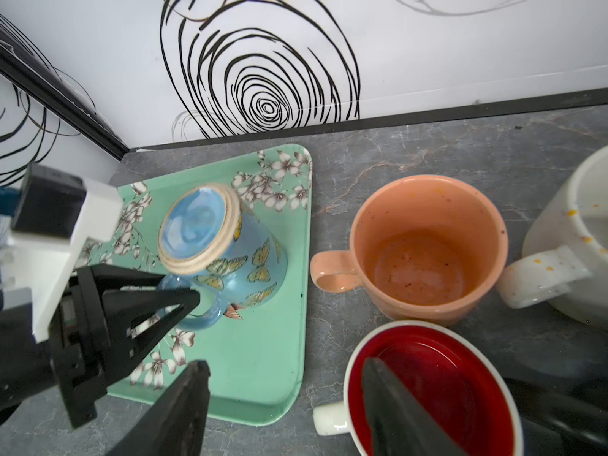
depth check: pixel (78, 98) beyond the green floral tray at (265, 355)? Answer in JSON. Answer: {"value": true}
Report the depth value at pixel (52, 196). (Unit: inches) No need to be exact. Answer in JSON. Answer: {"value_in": 5}
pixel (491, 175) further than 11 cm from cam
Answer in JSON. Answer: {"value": true}
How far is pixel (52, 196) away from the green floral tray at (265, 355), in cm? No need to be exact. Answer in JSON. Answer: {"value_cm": 21}
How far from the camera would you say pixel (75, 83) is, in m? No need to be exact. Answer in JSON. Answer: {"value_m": 0.48}
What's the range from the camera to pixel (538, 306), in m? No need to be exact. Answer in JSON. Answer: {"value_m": 0.21}
